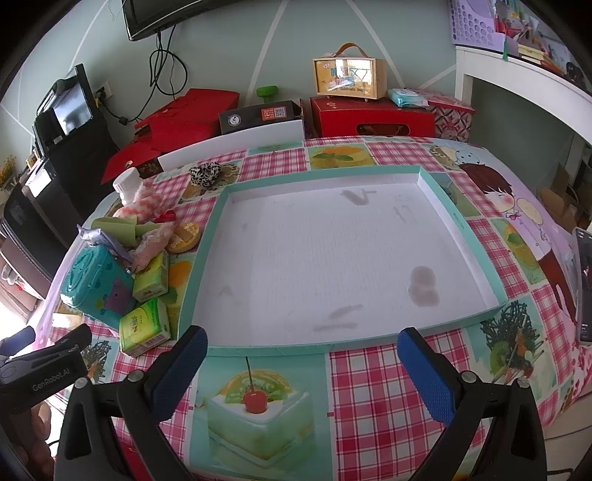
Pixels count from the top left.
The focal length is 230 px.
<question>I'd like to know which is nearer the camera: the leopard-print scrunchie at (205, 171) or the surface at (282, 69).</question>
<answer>the leopard-print scrunchie at (205, 171)</answer>
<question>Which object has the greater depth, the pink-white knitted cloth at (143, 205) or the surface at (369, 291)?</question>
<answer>the pink-white knitted cloth at (143, 205)</answer>
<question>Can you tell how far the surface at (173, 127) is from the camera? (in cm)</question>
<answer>44.4 centimeters</answer>
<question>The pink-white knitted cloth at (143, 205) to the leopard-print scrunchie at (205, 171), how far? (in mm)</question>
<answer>122 millimeters</answer>
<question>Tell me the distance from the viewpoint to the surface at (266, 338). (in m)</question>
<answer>0.184 meters</answer>
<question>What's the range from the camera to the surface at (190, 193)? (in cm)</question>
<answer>37.3 centimeters</answer>
